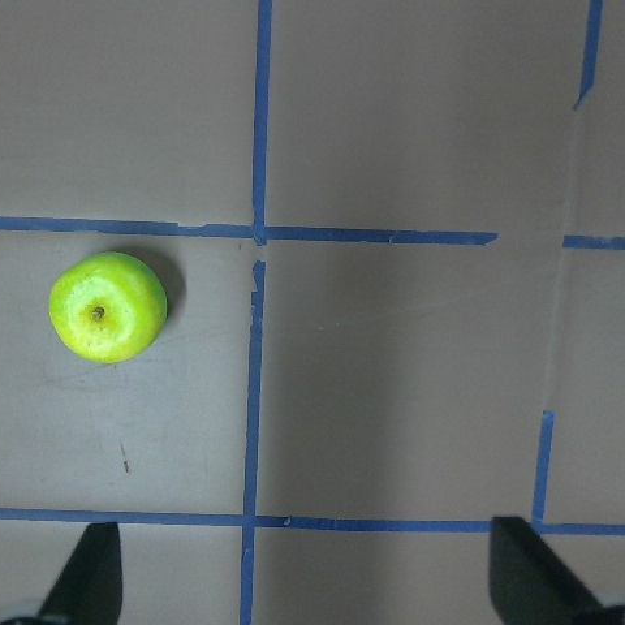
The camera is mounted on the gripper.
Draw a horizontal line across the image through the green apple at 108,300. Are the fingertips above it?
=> No.
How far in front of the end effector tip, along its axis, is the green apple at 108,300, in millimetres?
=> Approximately 260 millimetres.
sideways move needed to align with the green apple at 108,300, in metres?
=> 0.115 metres left.
